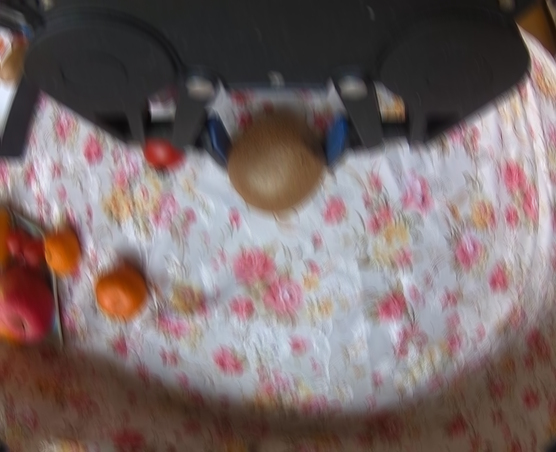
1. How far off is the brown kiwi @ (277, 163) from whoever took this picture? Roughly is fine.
0.12 meters.
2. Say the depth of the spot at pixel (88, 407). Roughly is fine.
0.15 meters.
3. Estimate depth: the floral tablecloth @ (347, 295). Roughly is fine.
0.17 meters.
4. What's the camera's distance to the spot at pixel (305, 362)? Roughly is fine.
0.19 meters.
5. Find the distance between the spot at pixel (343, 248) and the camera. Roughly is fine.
0.17 meters.
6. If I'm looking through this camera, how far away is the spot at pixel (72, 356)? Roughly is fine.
0.20 meters.
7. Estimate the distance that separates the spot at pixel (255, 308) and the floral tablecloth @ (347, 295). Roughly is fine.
0.07 meters.
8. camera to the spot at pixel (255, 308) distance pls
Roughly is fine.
0.18 meters.
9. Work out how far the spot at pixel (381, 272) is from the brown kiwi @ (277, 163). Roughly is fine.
0.11 meters.
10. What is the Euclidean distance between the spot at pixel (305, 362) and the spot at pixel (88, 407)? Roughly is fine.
0.22 meters.
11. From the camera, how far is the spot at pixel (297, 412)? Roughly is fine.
0.20 meters.
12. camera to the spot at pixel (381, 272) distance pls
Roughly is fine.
0.17 meters.
